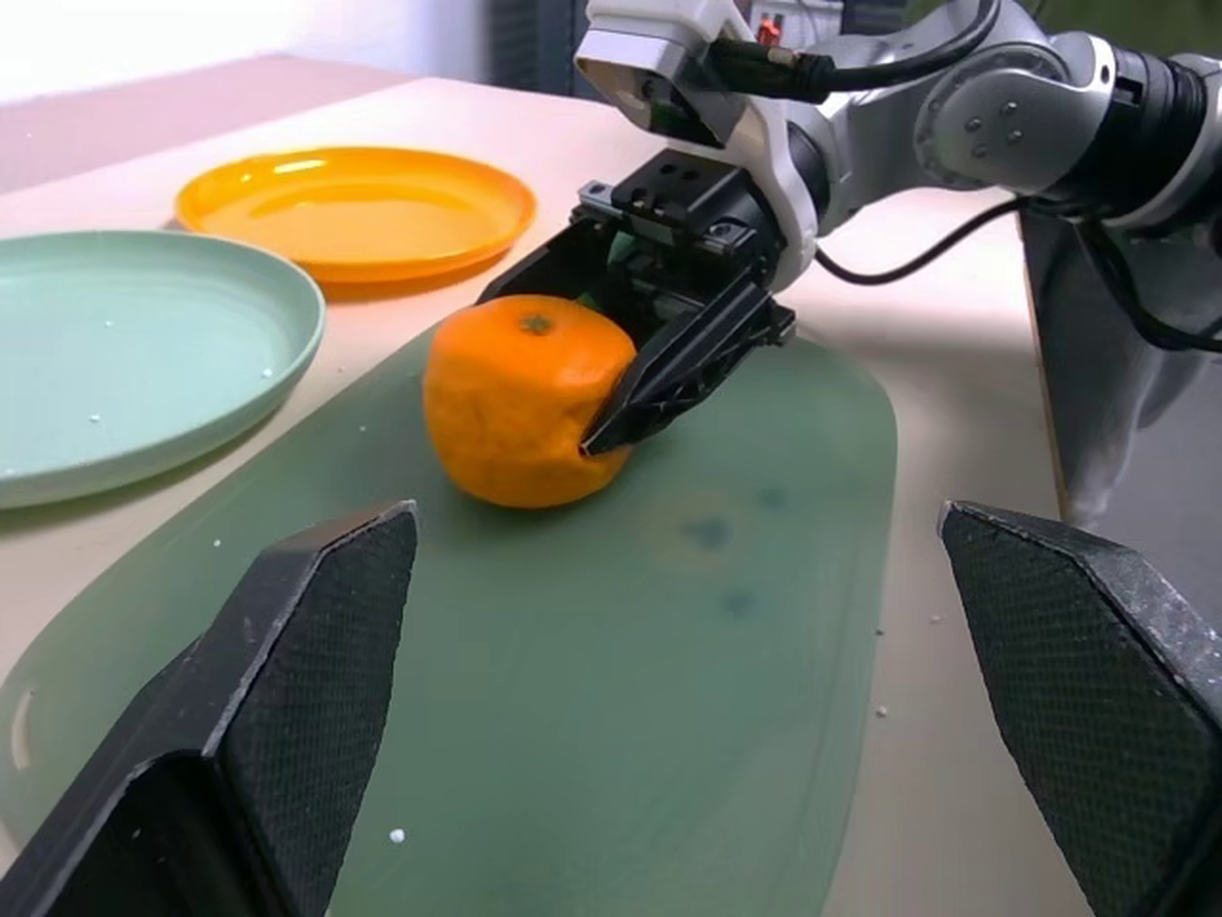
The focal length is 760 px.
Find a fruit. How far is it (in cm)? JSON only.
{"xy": [524, 367], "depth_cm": 21.0}
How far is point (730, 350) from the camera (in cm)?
23.8
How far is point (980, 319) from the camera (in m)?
0.399
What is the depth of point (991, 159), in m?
0.266
